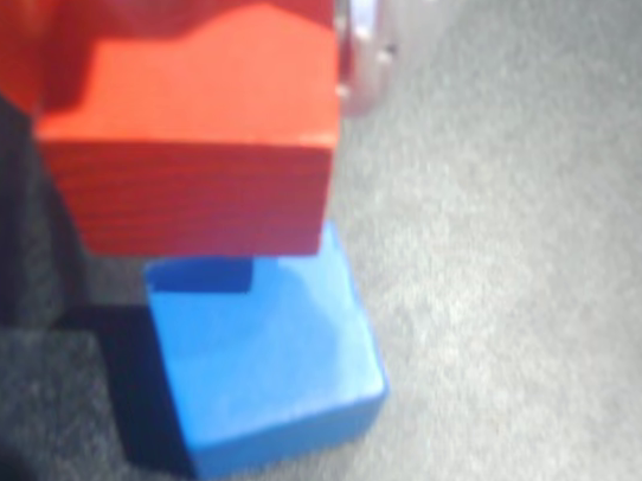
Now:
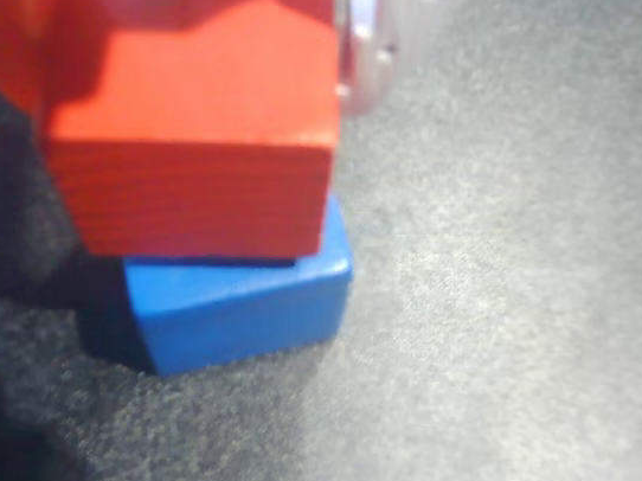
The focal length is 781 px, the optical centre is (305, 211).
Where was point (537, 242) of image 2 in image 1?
[549, 332]
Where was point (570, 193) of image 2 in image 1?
[579, 282]
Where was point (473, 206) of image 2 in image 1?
[487, 299]
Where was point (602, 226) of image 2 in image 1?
[610, 313]
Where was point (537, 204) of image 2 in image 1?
[548, 294]
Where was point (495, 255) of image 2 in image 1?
[511, 347]
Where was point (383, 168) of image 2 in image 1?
[401, 265]
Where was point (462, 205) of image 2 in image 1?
[477, 298]
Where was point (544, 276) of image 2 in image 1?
[557, 366]
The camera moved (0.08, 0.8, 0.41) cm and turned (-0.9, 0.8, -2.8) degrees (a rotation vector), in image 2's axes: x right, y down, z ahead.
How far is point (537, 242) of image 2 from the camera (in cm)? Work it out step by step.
Match in image 1: (549, 332)
Lens distortion: small
With the camera's turn undone = (549, 332) rotated by (0.9, -0.8, 2.8) degrees = (531, 330)
Disparity in y = 330 - 242 = 88 px
Pixels from centre = 330 - 211 = 119 px
Depth = (focal length * move down - pixels from centre * move ahead) / disparity = (781 * 0.8 - 119 * 0.41) / 88 = (624.8 - 48.79) / 88 = 576.01 / 88 = 6.5 cm
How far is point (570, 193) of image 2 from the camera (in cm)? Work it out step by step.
Match in image 1: (579, 282)
Lens distortion: small
With the camera's turn undone = (579, 282) rotated by (0.9, -0.8, 2.8) degrees = (563, 282)
Disparity in y = 282 - 193 = 89 px
Pixels from centre = 282 - 211 = 71 px
Depth = (focal length * move down - pixels from centre * move ahead) / disparity = (781 * 0.8 - 71 * 0.41) / 89 = (624.8 - 29.11) / 89 = 595.69 / 89 = 6.7 cm
